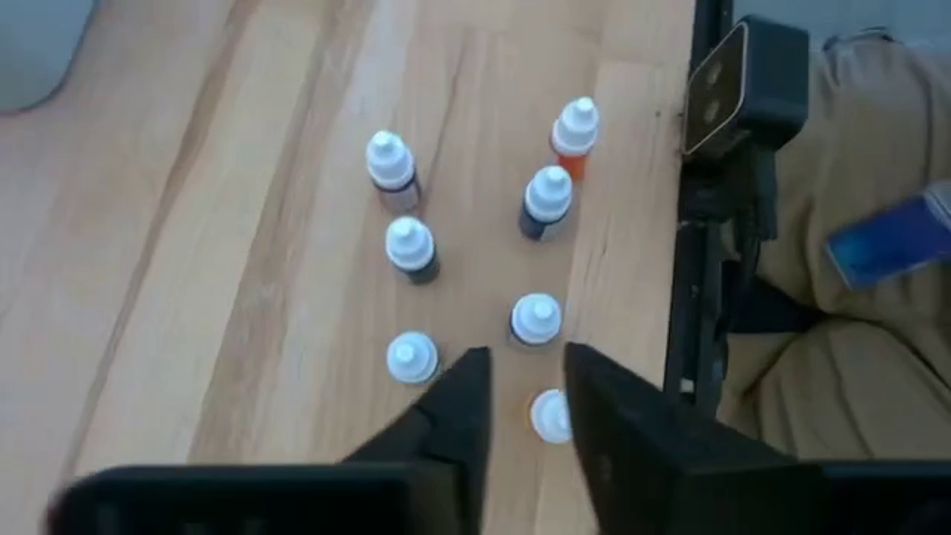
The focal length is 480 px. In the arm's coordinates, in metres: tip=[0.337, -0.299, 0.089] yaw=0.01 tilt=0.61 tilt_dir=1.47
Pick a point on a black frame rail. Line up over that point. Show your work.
Black frame rail: at (699, 297)
Going straight down, the gripper lands at: (487, 376)
Offset right in the picture ≈ 0.092 m
Offset up in the picture ≈ 0.033 m
Picture right, in the arm's axes = (cos(yaw), sin(yaw)) = (cos(0.01), sin(0.01)) = (1.000, 0.010)
Picture up, in the arm's axes = (-sin(yaw), cos(yaw)) = (-0.010, 1.000)
Move = offset right × picture right + offset up × picture up = 0.092 × (1.000, 0.010) + 0.033 × (-0.010, 1.000) = (0.092, 0.034) m
New position = tip + move = (0.337, -0.299) + (0.092, 0.034) = (0.429, -0.265) m
Distance to move = √(0.092² + 0.034²) = 0.098 m
Lined up before the move (within 0.02 m)? 0.098 ≥ 0.02, so no
